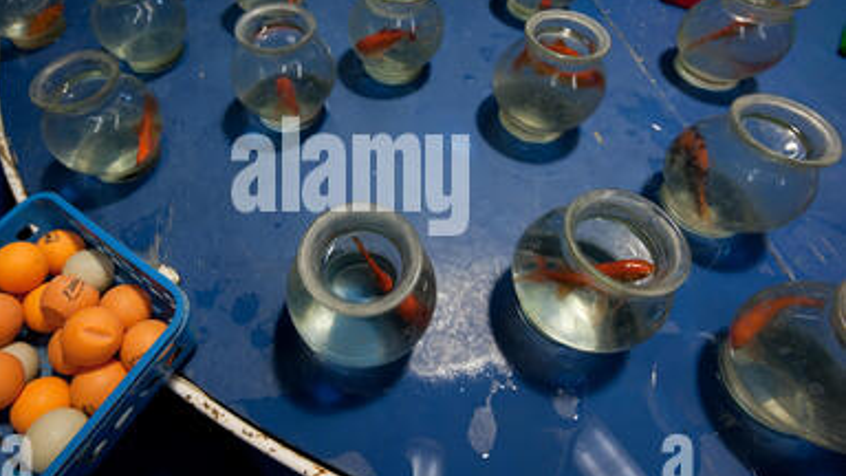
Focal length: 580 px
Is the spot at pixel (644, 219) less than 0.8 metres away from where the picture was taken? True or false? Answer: True
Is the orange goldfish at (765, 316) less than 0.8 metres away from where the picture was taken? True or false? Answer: True
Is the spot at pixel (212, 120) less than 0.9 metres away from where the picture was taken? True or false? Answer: True
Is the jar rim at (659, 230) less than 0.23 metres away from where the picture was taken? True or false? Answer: False
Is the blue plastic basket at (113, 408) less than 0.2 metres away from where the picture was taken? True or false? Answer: False
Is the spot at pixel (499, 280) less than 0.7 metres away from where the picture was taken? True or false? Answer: True
